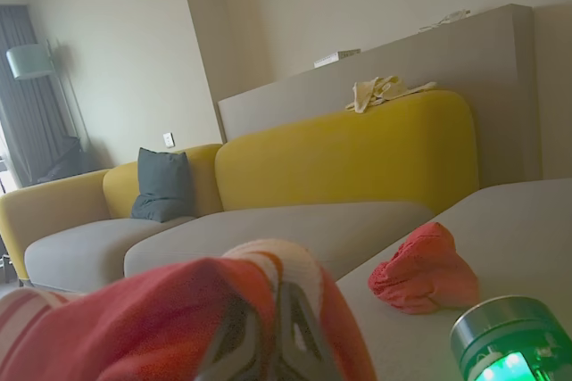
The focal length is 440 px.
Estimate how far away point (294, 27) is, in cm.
211.5
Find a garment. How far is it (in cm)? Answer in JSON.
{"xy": [380, 89], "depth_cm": 148.2}
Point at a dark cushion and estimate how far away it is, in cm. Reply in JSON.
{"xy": [166, 201], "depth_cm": 206.7}
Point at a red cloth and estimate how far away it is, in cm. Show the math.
Position in the image: (424, 281)
Opposite edges: (386, 302), (461, 258)
Apparent size = sqrt((461 - 386)^2 + (302 - 258)^2) = 87 px
Real size: about 11.9 cm
Distance from the camera = focal length * real size / apparent size = 440 * 11.9 / 87 = 60.2 cm
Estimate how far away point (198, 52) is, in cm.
225.1
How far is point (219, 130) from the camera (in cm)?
233.5
